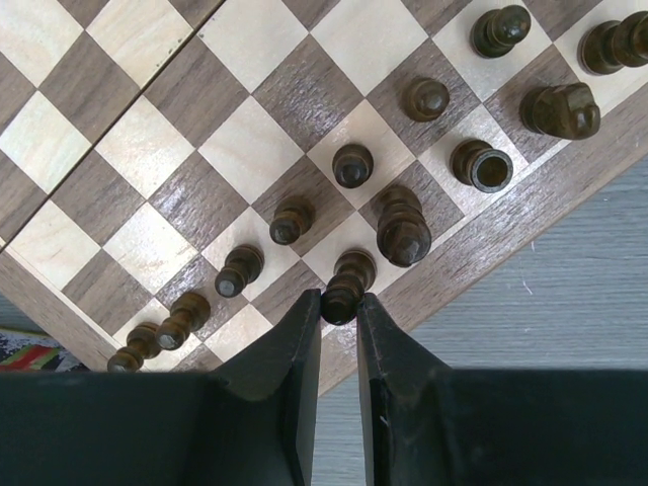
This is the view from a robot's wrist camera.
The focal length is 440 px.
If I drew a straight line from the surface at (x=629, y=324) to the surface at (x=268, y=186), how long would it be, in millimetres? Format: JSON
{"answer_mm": 180}
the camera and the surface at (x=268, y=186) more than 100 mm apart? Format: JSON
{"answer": true}
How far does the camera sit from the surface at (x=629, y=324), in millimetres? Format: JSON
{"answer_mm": 200}
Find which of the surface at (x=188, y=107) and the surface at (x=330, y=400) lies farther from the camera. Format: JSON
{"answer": "surface at (x=330, y=400)"}
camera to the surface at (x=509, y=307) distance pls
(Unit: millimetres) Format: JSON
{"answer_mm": 204}
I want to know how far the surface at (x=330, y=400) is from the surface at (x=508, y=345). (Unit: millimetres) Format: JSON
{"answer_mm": 95}
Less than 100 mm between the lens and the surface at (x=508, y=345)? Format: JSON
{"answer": false}
